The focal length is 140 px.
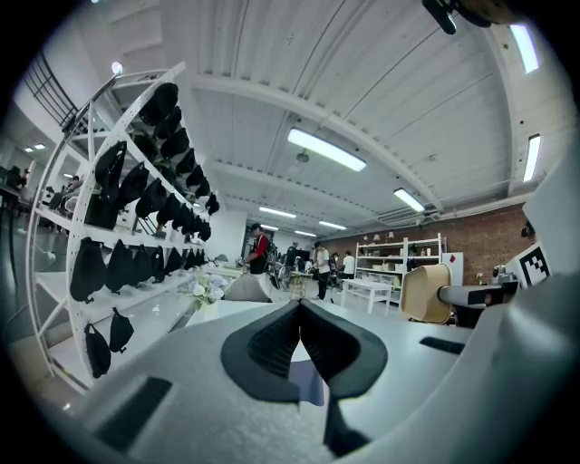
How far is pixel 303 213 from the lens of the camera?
4.964m

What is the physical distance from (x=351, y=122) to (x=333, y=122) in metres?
0.332

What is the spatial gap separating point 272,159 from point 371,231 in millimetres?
4265

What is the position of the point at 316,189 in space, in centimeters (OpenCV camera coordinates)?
(60.5, -109.8, 341.9)

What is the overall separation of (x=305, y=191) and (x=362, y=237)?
3.093 metres

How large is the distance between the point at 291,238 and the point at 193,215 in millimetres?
4037

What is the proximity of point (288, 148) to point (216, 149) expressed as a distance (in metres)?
1.449

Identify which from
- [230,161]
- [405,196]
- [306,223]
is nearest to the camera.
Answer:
[405,196]

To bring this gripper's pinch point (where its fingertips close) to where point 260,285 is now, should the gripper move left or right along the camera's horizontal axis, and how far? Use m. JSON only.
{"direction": "left", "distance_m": 0.386}

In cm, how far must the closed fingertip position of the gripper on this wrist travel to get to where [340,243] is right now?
552.7

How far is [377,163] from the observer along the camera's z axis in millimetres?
2077

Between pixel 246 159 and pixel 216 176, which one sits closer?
pixel 246 159

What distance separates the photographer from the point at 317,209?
4.659 meters

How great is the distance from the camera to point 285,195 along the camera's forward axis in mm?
3902

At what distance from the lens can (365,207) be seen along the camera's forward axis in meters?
3.958

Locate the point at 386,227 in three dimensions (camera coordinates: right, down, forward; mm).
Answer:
(3331, -192, 4358)

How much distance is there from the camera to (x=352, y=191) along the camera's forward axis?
3217 mm

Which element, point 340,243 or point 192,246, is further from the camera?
point 340,243

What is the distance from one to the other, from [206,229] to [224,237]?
3.603 meters

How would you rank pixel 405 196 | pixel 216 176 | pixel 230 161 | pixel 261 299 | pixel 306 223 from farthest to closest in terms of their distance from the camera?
pixel 306 223
pixel 216 176
pixel 230 161
pixel 405 196
pixel 261 299

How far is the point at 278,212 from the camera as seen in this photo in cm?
431.7

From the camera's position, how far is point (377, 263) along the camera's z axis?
435.4 cm

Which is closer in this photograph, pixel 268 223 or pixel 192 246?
pixel 192 246

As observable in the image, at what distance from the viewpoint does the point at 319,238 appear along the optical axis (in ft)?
18.068

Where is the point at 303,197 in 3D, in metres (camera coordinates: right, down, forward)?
(0.286, -1.023, 3.890)

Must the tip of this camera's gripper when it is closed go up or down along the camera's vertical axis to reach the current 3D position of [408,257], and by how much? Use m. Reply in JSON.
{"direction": "down", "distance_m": 0.637}

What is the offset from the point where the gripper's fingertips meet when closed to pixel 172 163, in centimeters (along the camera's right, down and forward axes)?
(-97.9, -60.9, 71.4)
